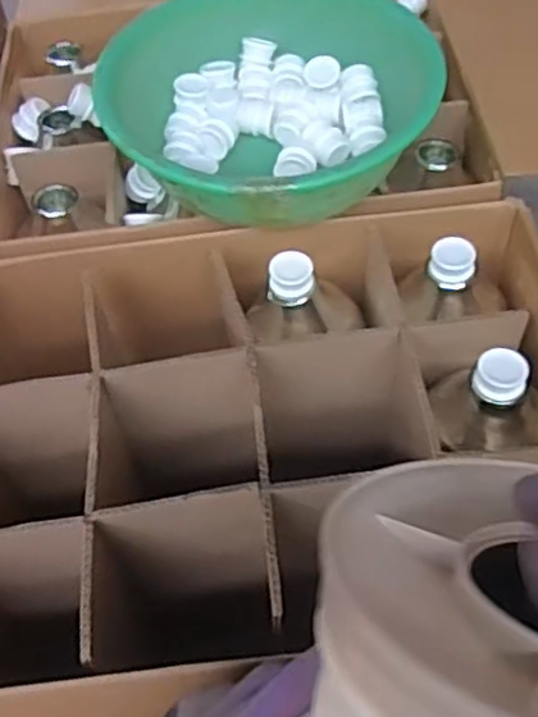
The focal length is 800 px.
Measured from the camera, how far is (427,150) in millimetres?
919

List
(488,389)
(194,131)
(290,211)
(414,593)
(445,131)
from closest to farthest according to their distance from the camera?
1. (414,593)
2. (488,389)
3. (290,211)
4. (194,131)
5. (445,131)

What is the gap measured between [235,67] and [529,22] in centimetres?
43.0

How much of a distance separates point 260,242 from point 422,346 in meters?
0.215

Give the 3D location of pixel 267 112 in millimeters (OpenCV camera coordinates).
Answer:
(-2, -282, 903)

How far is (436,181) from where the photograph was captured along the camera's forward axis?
3.040ft

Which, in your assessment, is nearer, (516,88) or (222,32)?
(222,32)

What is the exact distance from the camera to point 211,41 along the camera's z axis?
36.90 inches

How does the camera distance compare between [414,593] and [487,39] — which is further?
[487,39]

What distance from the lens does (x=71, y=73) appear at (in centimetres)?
110.1

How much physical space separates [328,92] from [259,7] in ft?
0.468

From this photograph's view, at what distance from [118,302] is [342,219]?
0.890 feet

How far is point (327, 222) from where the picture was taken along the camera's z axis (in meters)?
0.849

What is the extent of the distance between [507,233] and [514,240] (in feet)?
0.033

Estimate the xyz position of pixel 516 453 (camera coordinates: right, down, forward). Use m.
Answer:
(0.228, 0.088, 0.731)

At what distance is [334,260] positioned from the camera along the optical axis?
874 mm

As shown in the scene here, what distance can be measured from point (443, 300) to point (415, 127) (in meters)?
0.177

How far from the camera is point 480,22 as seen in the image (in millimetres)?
1086

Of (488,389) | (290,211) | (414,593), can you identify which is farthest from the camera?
(290,211)

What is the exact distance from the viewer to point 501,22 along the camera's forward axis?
108.0cm

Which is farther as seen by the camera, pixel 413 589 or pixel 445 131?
pixel 445 131

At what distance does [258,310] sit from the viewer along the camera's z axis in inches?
33.86

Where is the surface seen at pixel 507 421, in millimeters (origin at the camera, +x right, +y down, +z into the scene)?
(220, 58, 732)
